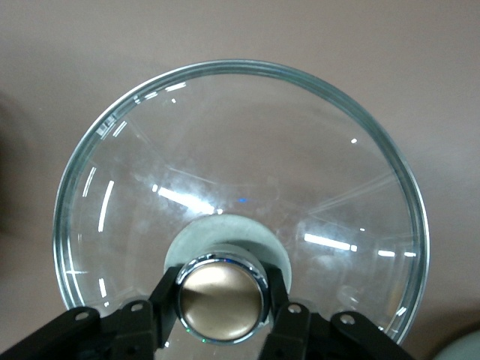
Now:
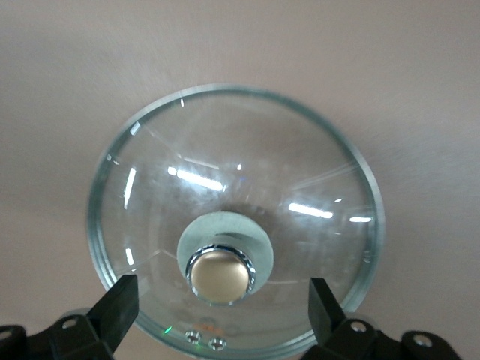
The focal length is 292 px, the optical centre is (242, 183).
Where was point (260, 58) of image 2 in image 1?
[272, 60]
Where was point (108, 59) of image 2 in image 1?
[173, 58]
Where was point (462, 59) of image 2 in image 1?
[400, 64]
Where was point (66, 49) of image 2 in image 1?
[146, 51]
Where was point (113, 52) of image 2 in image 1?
[177, 54]
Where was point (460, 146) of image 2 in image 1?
[400, 120]
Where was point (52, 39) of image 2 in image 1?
[138, 45]
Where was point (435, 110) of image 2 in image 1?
[384, 96]
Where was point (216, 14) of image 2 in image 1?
[245, 32]
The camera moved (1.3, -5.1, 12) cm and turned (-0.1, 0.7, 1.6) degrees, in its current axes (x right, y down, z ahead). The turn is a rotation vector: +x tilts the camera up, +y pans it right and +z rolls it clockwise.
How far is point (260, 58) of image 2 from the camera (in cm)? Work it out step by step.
In image 1: (272, 60)
Lens distortion: small
Corrected for the turn = (272, 60) rotated by (0.1, -0.7, -1.6) degrees = (265, 59)
Shift in x = 265 − 260 = 5 px, too small to triangulate
Depth by eye ≈ 21.4 cm
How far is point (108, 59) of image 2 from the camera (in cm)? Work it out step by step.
In image 1: (173, 58)
Lens distortion: small
Corrected for the turn = (173, 58) rotated by (0.1, -0.7, -1.6) degrees = (166, 59)
Shift in x = 166 − 108 = 58 px
Pixels from centre = 166 − 242 = -76 px
Depth = (focal length × move right − pixels from centre × move ahead) ÷ shift = (292 × 1.3 − (-76) × 12) ÷ 58 = (379.6 − (-912)) ÷ 58 = 1291.6 ÷ 58 = 22.3 cm
